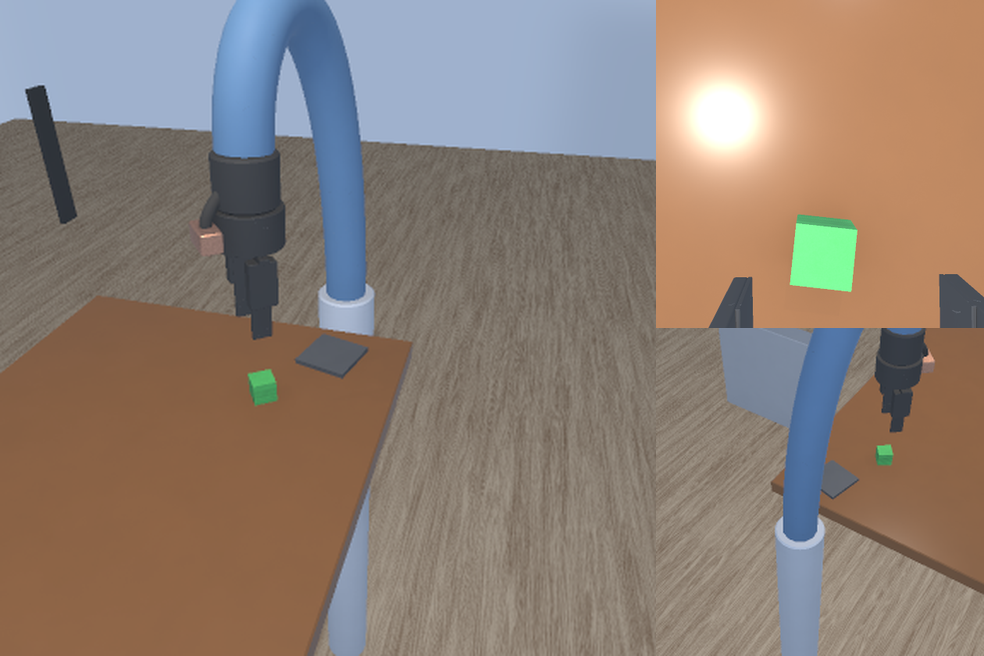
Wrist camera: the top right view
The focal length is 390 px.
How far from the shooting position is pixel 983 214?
22.4 cm

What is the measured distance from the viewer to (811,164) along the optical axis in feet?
0.723

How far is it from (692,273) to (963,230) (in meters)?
0.152

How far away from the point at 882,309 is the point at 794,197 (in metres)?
0.078

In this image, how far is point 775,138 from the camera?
0.720ft

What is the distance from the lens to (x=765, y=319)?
0.727ft

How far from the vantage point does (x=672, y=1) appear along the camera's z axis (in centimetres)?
21.6

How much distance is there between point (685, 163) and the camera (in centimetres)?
21.8

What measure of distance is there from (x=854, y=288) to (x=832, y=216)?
41 millimetres

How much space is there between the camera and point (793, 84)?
219 millimetres

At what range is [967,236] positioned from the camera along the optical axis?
0.224m

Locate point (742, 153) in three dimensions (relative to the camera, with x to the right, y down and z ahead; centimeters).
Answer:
(-4.3, -0.6, 21.9)

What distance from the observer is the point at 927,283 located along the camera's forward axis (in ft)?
0.735

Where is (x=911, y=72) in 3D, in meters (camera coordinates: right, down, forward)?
(0.051, -0.051, 0.221)

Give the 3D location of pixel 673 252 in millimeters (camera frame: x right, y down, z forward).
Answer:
(-82, 49, 219)
